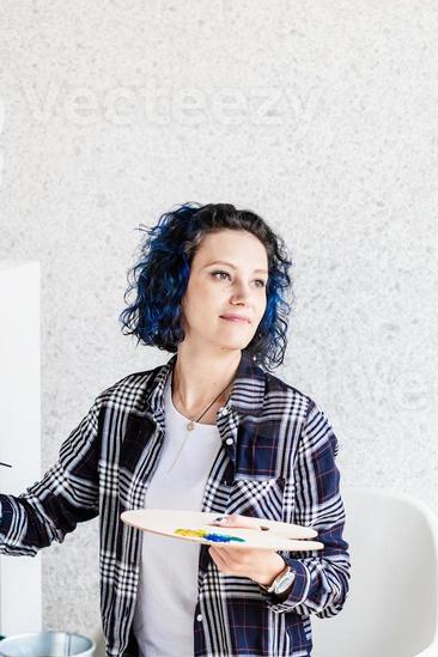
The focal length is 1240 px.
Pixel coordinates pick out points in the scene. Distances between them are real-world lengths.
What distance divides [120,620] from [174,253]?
64 cm

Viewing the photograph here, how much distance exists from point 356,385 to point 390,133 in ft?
1.69

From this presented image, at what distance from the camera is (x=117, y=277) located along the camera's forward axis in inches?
103

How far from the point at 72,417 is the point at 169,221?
63 centimetres

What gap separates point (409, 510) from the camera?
2366 millimetres

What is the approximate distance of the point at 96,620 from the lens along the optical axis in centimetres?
269

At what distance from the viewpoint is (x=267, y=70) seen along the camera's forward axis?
2544 millimetres

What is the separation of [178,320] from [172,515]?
0.41 meters

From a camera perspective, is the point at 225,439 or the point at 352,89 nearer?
the point at 225,439

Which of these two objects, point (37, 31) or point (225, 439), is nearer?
point (225, 439)

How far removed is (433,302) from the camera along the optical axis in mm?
2552

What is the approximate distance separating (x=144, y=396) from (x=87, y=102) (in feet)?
2.38

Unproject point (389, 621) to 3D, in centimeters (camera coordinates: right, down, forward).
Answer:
(32, 56, 235)

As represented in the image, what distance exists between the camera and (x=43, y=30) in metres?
2.58

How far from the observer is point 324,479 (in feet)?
6.81

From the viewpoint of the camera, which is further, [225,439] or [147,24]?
[147,24]

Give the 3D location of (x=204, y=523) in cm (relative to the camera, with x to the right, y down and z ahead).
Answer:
(-2, 29, 186)

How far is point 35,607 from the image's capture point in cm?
244

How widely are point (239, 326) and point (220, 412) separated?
0.15 meters

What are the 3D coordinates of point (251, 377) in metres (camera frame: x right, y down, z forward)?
(0.06, 0.08, 2.13)

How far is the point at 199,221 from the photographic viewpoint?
2.16 meters
